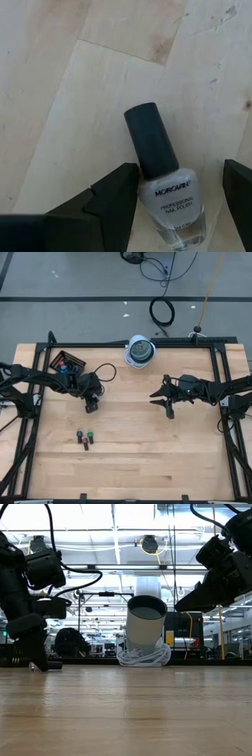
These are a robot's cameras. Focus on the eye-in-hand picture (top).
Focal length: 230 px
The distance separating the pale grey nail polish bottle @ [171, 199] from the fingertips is 27 millimetres.
